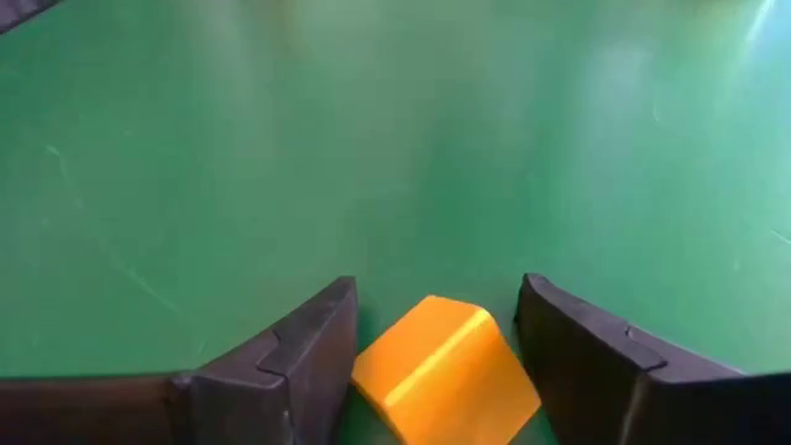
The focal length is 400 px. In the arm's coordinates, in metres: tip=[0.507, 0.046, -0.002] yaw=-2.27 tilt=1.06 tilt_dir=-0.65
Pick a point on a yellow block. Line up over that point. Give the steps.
Yellow block: at (446, 364)
Going straight down, the gripper lands at: (442, 292)
Error right in the image: about -0.001 m
Error up in the image: about -0.025 m
Image right, in the arm's axes = (cos(yaw), sin(yaw)) = (cos(-2.27), sin(-2.27)) = (-0.644, -0.765)
Image up, in the arm's axes = (-sin(yaw), cos(yaw)) = (0.765, -0.644)
Move = error right * image right + error up * image up = -0.001 * (-0.644, -0.765) + (-0.025) * (0.765, -0.644) = (-0.018, 0.017) m
Goal = tip + move = (0.507, 0.046) + (-0.018, 0.017) = (0.489, 0.063) m
Distance to move = sqrt((-0.018)^2 + 0.017^2) = 0.025 m
Lined up before the move (within 0.02 m)? 0.025 >= 0.02, so no
